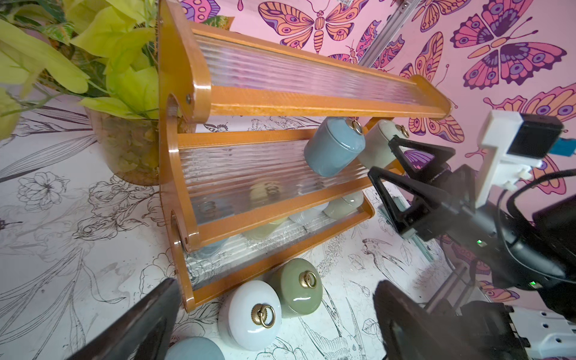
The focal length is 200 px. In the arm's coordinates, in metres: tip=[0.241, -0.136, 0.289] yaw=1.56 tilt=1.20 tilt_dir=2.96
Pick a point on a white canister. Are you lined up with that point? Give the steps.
White canister: pixel (376, 155)
Where the gripper would land if lowered vertically: (200, 335)
Gap right in the picture ≈ 0.251 m
Gap up in the picture ≈ 0.263 m
Picture right, in the arm's axes = (cos(yaw), sin(yaw)) = (cos(1.56), sin(1.56)) = (0.011, 1.000)
Picture up, in the arm's axes = (-sin(yaw), cos(yaw)) = (-1.000, 0.011)
Move = gap right × picture right + gap up × picture up = 0.251 × (0.011, 1.000) + 0.263 × (-1.000, 0.011) = (-0.260, 0.254) m
Goal = tip + move = (0.241, -0.136) + (-0.260, 0.254) = (-0.019, 0.118) m
Length of the move = √((-0.260)² + 0.254²) = 0.363 m
Lined up (within 0.02 m)? 0.363 ≥ 0.02, so no
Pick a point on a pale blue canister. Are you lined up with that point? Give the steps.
Pale blue canister: pixel (337, 143)
Where the gripper would land if lowered vertically: (200, 335)
Gap right in the picture ≈ 0.117 m
Gap up in the picture ≈ 0.201 m
Picture right, in the arm's axes = (cos(yaw), sin(yaw)) = (cos(1.56), sin(1.56)) = (0.011, 1.000)
Picture up, in the arm's axes = (-sin(yaw), cos(yaw)) = (-1.000, 0.011)
Move = gap right × picture right + gap up × picture up = 0.117 × (0.011, 1.000) + 0.201 × (-1.000, 0.011) = (-0.200, 0.119) m
Goal = tip + move = (0.241, -0.136) + (-0.200, 0.119) = (0.041, -0.017) m
Length of the move = √((-0.200)² + 0.119²) = 0.233 m
Lined up (within 0.02 m)? 0.233 ≥ 0.02, so no
